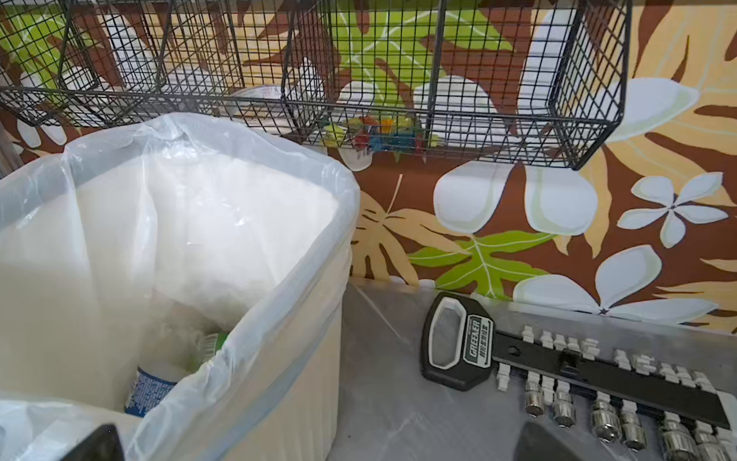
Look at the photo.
Distance to the spot at (552, 245) exceeds distance to the spot at (508, 23) by how much (centimetres)? Roughly is fine. Answer: 14 cm
camera to the spot at (482, 52) distance pls
Report lengths in centimetres. Roughly is fine. Answer: 42 cm
Measure the spot at (722, 430) to the spot at (482, 52), straight line. Report lengths in centimetres. Roughly is fine. Answer: 43 cm
Any idea how far the spot at (315, 291) is from the spot at (552, 245) (centimetres)? Roughly is fine. Answer: 42 cm
How far off is the spot at (315, 291) from whoever took this picture (centimetres)? Roughly is fine. Answer: 22 cm
Tell me which of the spot at (550, 95) and the spot at (719, 325) sits nearer to the lens. Answer: the spot at (550, 95)
